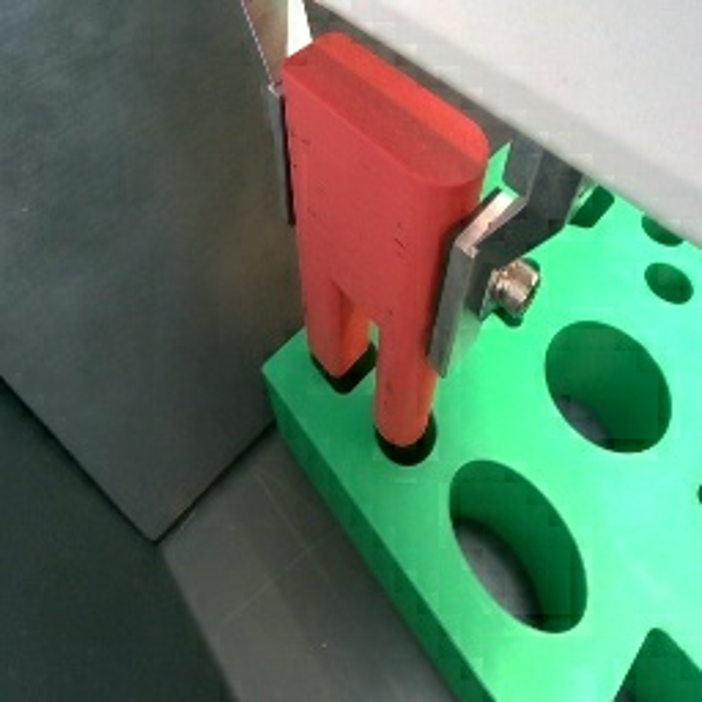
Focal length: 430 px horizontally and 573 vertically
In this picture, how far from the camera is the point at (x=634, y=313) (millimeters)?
Close to 205 millimeters.

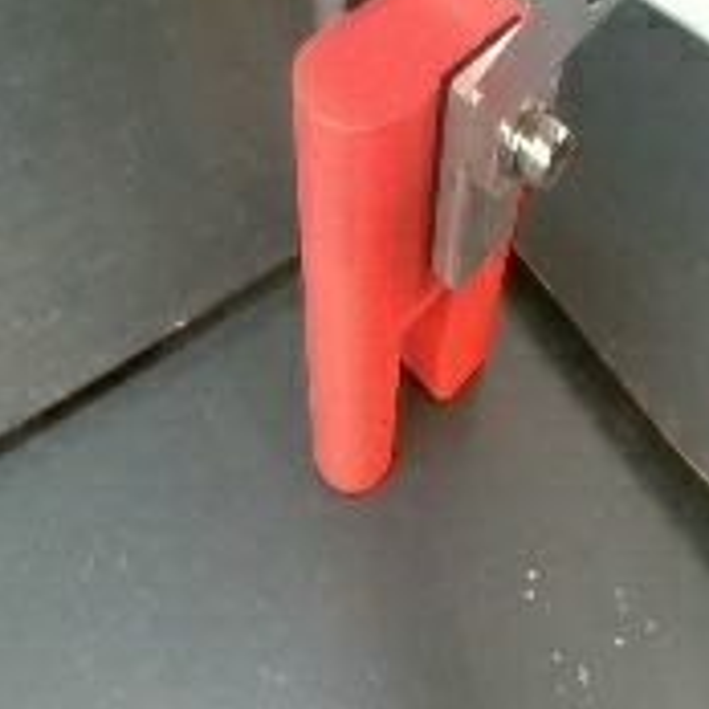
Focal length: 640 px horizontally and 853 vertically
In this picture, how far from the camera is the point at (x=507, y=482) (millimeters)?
Close to 189 millimeters.

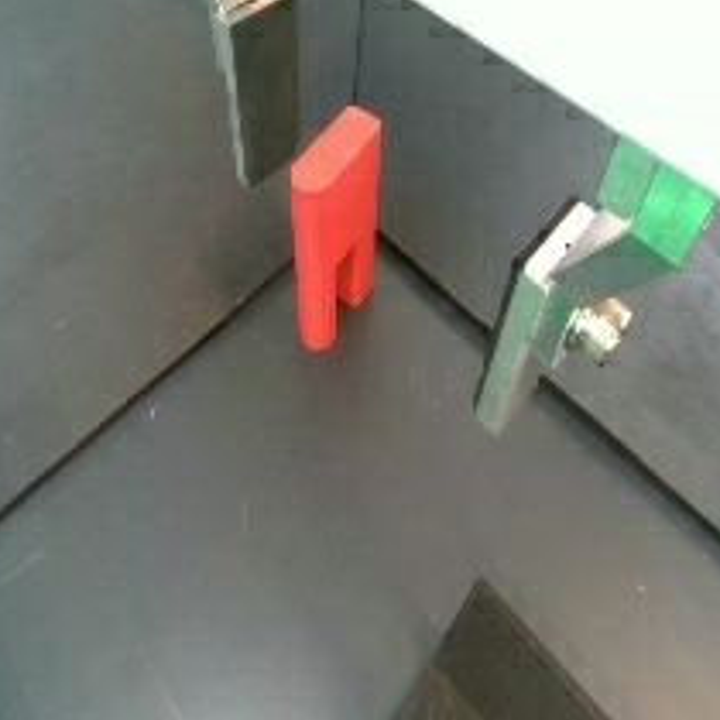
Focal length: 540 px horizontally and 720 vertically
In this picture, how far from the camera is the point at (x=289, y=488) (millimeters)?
Close to 310 millimeters.

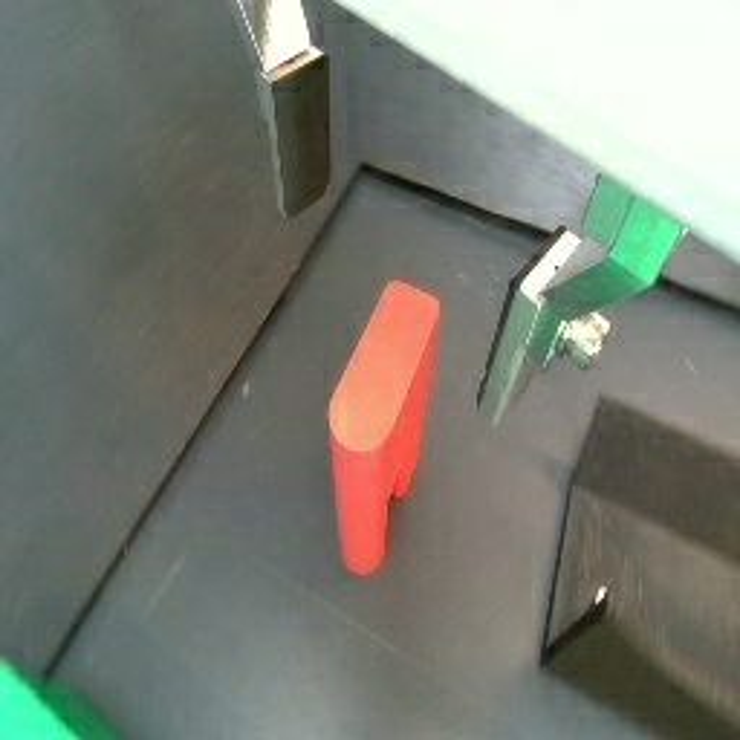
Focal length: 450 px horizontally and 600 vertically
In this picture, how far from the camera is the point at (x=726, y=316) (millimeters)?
Close to 313 millimeters.

